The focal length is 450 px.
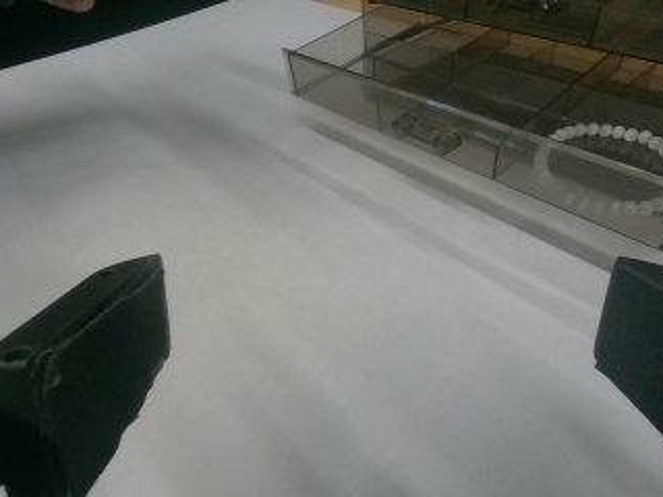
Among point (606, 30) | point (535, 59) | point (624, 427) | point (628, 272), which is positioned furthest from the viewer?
point (535, 59)

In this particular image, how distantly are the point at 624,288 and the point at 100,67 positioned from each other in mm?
507

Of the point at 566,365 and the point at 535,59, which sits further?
the point at 535,59

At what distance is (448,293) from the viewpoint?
0.668 ft

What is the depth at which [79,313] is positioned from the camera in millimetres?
66

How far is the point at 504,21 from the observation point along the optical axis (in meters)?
0.24

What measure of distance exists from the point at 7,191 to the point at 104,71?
19.7 centimetres

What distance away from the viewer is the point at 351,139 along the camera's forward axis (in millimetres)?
307

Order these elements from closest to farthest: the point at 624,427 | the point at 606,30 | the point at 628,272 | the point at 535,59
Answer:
the point at 628,272 → the point at 624,427 → the point at 606,30 → the point at 535,59

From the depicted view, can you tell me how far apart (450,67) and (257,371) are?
0.697ft

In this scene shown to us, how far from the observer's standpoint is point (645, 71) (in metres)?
0.20

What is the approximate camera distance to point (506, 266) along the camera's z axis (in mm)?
212

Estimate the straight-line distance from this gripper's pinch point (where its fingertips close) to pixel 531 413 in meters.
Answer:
0.09

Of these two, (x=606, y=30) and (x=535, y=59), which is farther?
(x=535, y=59)

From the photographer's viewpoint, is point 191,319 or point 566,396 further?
point 191,319

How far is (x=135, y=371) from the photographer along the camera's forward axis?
0.08 meters

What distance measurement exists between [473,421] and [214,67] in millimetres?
389

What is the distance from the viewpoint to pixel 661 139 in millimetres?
208

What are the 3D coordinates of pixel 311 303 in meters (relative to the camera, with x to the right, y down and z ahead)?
(-0.009, 0.025, 0.206)

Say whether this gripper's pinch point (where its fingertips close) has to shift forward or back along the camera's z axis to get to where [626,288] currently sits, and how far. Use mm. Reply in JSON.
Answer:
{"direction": "back", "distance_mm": 37}

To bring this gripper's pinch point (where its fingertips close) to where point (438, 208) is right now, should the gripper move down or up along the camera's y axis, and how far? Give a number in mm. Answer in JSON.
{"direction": "up", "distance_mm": 29}

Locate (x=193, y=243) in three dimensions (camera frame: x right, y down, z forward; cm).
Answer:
(-7.4, -0.3, 24.4)

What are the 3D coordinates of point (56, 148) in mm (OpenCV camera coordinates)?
(-206, -75, 337)

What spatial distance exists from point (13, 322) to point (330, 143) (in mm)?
206

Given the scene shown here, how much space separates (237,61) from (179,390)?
34.8 centimetres

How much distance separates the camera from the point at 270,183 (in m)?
0.28

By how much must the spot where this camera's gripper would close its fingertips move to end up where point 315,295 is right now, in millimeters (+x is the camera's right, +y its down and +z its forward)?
(-17, 15, 98)
